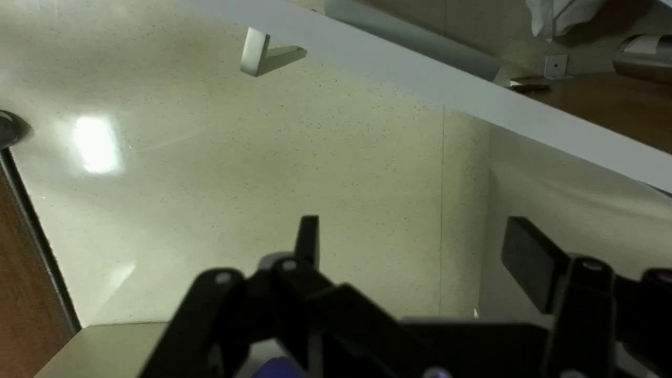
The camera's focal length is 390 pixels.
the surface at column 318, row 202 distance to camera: 116.4 cm
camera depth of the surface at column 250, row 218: 119.2 cm
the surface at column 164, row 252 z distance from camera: 124.5 cm
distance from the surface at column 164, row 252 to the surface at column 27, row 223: 41.5 cm
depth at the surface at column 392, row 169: 111.9 cm
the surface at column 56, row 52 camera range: 101.1 cm
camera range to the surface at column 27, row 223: 119.4 cm
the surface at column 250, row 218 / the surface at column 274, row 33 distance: 103.2 cm
